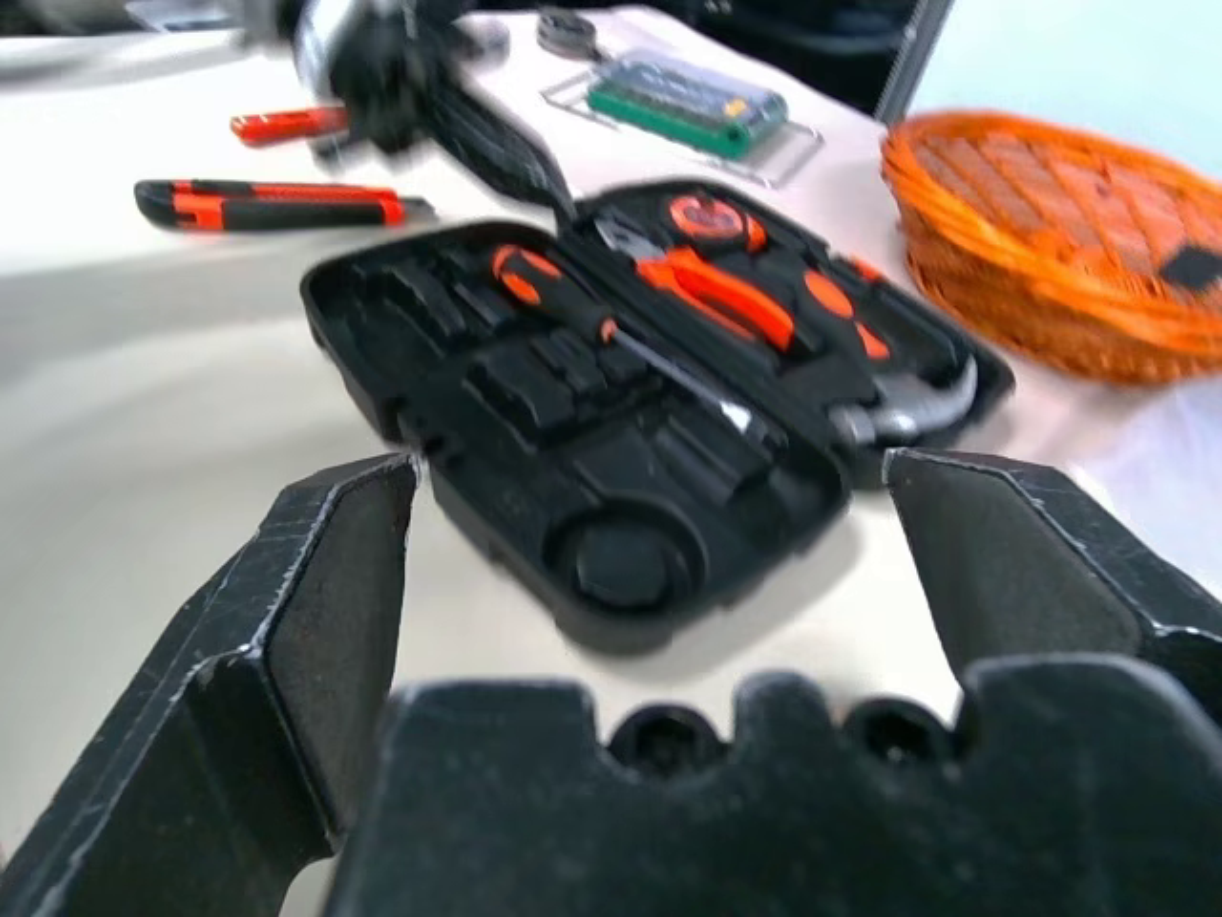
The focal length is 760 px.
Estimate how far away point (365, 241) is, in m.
0.42
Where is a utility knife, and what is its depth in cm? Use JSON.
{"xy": [279, 199], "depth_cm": 40.6}
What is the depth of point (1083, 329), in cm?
39.6
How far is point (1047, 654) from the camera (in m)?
0.07
